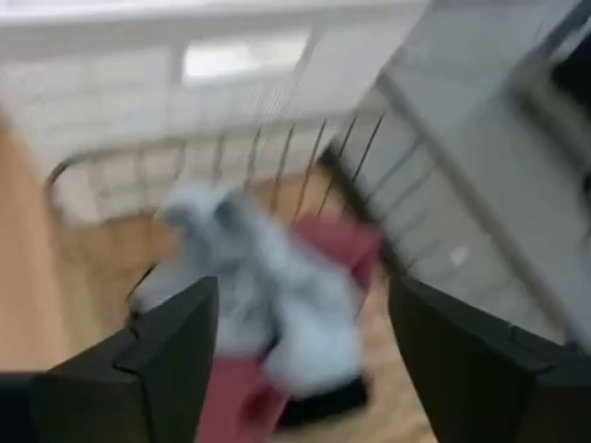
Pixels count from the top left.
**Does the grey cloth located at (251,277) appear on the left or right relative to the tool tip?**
left

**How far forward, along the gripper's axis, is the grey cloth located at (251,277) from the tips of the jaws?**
5.1 inches

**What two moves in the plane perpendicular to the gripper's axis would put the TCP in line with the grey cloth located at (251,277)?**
0.7 inches left, then 2.5 inches down

